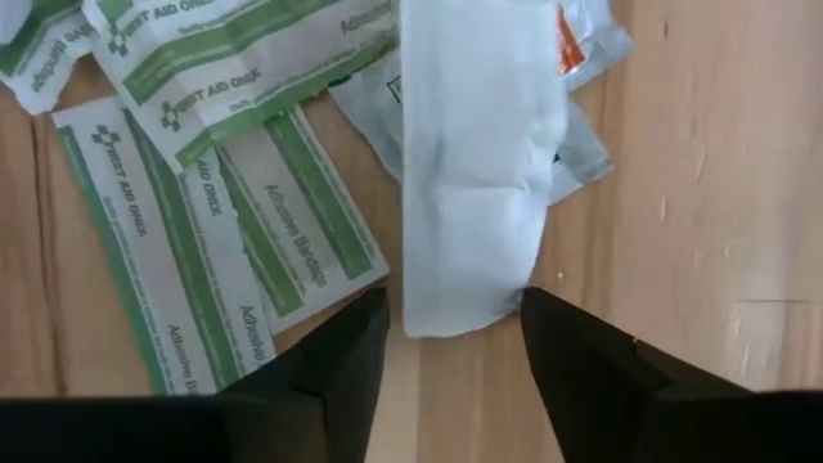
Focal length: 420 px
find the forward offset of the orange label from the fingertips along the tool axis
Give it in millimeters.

Looks like 13 mm.

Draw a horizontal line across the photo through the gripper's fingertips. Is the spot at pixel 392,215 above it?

Yes.

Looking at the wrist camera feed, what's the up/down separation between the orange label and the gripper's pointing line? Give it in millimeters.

Target offset 60 mm up.

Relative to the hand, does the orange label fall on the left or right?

Pretty sure it's right.

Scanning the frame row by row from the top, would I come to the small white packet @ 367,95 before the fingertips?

Yes.

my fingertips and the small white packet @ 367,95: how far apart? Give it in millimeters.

About 56 mm.

